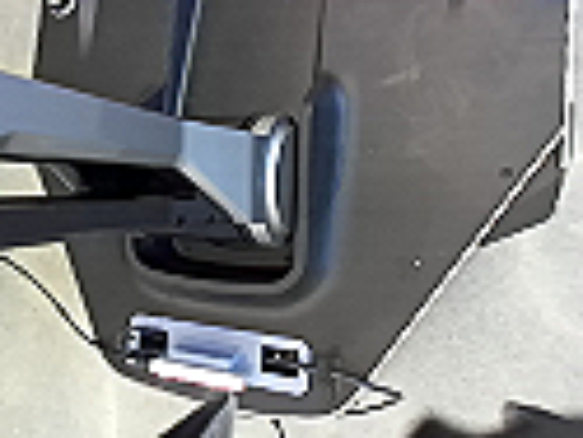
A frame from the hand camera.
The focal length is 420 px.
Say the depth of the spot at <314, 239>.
Depth: 15.4 in.

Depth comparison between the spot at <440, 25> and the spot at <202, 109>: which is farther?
The spot at <202, 109> is farther.

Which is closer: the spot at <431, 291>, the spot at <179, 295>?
The spot at <431, 291>.

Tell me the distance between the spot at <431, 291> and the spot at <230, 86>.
Just about 12.7 in.

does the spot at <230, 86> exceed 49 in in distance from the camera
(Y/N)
N

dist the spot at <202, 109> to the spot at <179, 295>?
I'd say 8.7 in.

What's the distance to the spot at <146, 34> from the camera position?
20.3 in.

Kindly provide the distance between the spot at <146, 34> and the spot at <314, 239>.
Estimated: 13.2 in.

